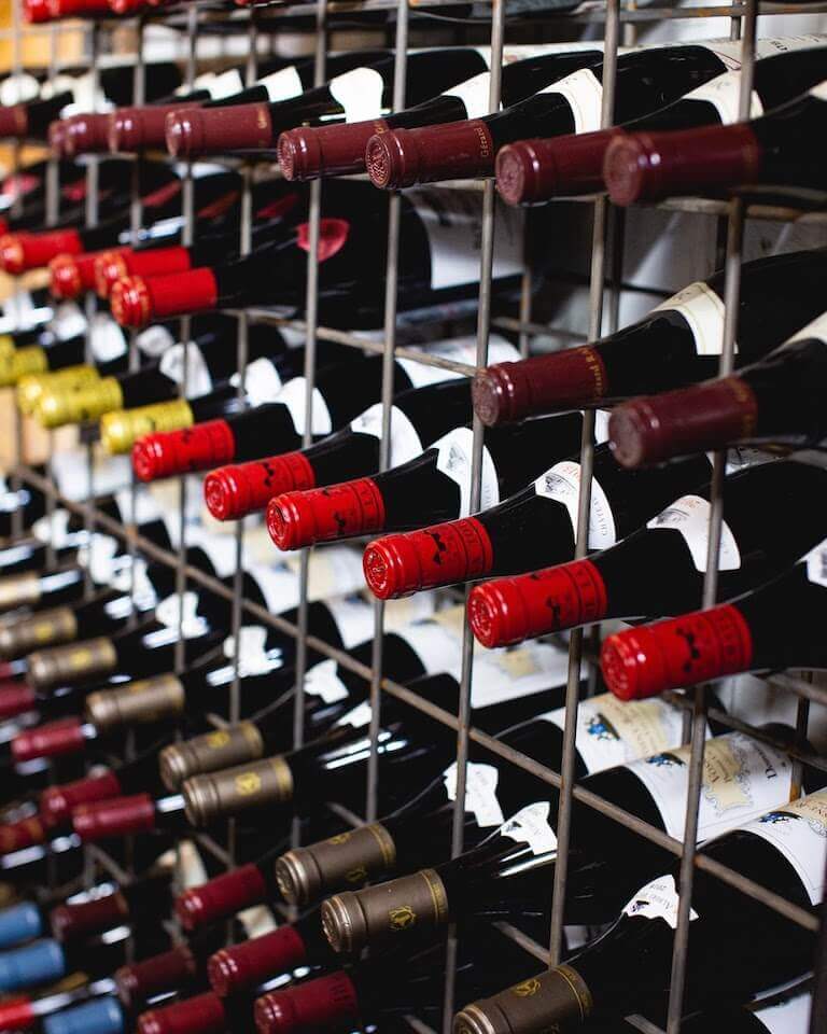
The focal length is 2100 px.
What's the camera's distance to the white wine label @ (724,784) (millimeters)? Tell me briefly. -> The camera sees the white wine label @ (724,784) at a depth of 943 millimetres.
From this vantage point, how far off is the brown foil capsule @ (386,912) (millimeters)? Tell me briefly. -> Looking through the camera, the brown foil capsule @ (386,912) is about 947 millimetres away.
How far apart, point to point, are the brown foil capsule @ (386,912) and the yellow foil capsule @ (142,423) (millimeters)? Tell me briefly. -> From the brown foil capsule @ (386,912) to the yellow foil capsule @ (142,423) it is 367 millimetres.
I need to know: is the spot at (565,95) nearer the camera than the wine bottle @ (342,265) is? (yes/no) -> Yes.
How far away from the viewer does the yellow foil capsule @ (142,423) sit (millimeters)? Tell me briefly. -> Seen from the camera, the yellow foil capsule @ (142,423) lies at a depth of 1194 millimetres.
